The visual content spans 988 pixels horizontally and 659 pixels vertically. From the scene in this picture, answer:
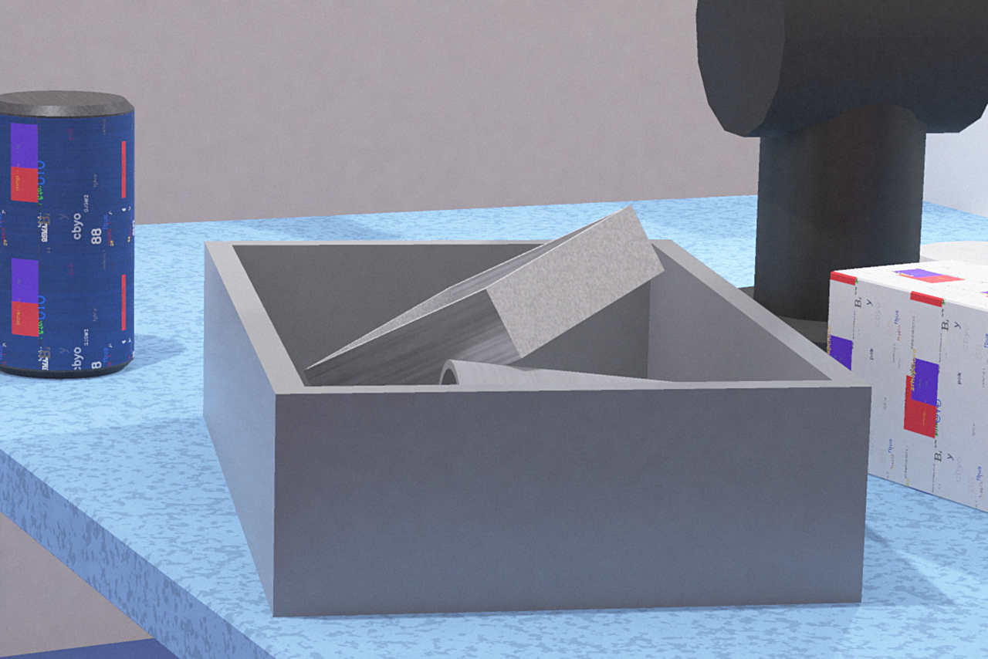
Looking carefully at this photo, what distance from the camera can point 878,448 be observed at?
47.65 inches

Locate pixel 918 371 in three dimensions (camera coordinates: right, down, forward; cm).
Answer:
(16.5, 1.6, 118.6)

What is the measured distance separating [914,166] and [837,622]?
1.259 ft

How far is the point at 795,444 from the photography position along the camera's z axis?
1.02 m

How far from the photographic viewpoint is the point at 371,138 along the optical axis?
3931 millimetres

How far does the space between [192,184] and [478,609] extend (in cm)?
284.9

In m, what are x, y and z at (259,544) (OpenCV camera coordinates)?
(-0.080, 0.074, 1.046)

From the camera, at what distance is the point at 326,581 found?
100.3 centimetres

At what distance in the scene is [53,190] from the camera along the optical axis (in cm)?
133.7

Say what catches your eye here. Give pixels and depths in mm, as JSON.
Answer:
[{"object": "tray", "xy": [501, 308], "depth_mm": 1062}]

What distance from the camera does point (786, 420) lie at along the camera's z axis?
101.9cm

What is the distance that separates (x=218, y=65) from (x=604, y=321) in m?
2.56

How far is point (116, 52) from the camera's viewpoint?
3.75 m

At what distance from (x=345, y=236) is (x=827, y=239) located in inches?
18.80

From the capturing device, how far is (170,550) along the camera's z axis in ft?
3.54

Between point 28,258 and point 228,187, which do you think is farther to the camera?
point 228,187

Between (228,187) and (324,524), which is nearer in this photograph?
(324,524)

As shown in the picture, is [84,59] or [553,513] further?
[84,59]
